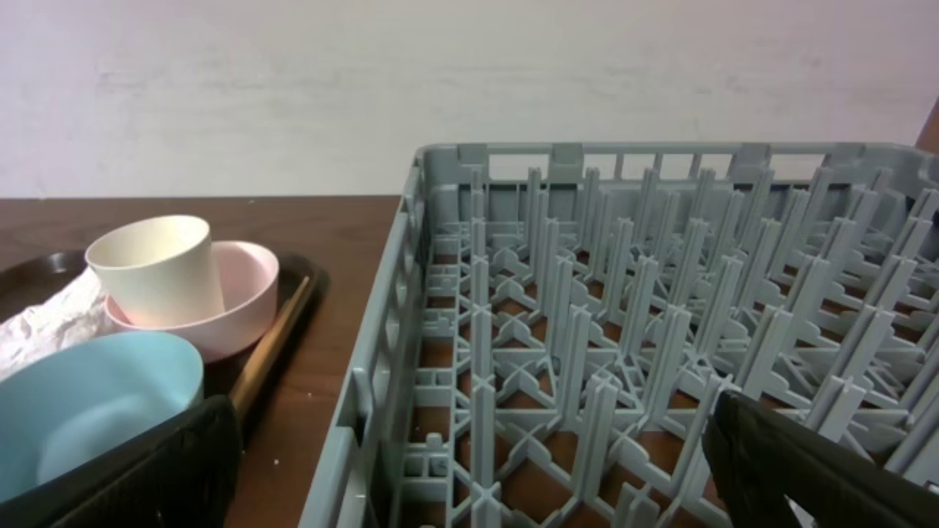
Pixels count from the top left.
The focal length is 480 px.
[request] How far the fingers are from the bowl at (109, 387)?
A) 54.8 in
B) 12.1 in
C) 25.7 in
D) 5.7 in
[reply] B
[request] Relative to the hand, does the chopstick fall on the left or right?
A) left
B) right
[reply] A
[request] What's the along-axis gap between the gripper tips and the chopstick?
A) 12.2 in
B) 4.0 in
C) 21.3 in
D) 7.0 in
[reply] D
